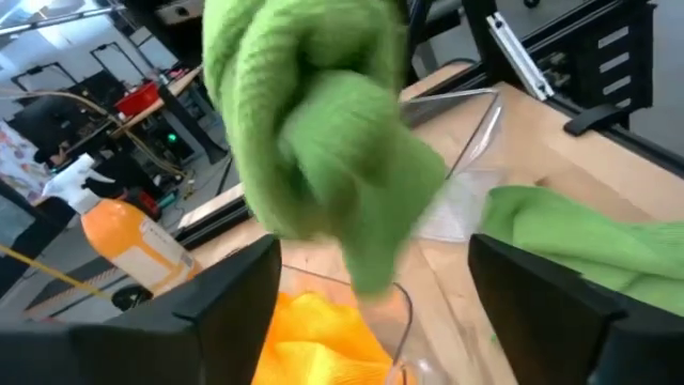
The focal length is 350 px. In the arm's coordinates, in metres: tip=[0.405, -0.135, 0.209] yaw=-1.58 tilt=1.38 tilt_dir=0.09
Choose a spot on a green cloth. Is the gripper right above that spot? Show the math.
Green cloth: at (625, 256)
Where the gripper would land: (376, 256)
Offset right in the picture ~ 0.118 m
Offset up in the picture ~ 0.090 m
Picture right, in the arm's axes = (cos(yaw), sin(yaw)) = (cos(-1.58), sin(-1.58)) = (-0.009, -1.000)
Picture up, in the arm's axes = (-sin(yaw), cos(yaw)) = (1.000, -0.009)
Move = offset right * picture right + offset up * picture up = 0.118 * (-0.009, -1.000) + 0.090 * (1.000, -0.009) = (0.089, -0.119) m
Goal = tip + move = (0.405, -0.135) + (0.089, -0.119) = (0.494, -0.254) m
Length of the move = sqrt(0.089**2 + (-0.119)**2) = 0.149 m
Lined up (within 0.02 m)? 0.149 >= 0.02, so no
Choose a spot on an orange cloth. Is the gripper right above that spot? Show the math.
Orange cloth: at (324, 351)
Where the gripper would land: (376, 256)
Offset right in the picture ~ -0.102 m
Offset up in the picture ~ 0.079 m, ignoring height (the point only appears below the landing spot because of the viewpoint)
Picture right, in the arm's axes = (cos(yaw), sin(yaw)) = (cos(-1.58), sin(-1.58)) = (-0.009, -1.000)
Picture up, in the arm's axes = (-sin(yaw), cos(yaw)) = (1.000, -0.009)
Move = offset right * picture right + offset up * picture up = -0.102 * (-0.009, -1.000) + 0.079 * (1.000, -0.009) = (0.080, 0.101) m
Goal = tip + move = (0.405, -0.135) + (0.080, 0.101) = (0.485, -0.034) m
Length of the move = sqrt(0.080**2 + 0.101**2) = 0.129 m
Lined up (within 0.02 m)? 0.129 >= 0.02, so no
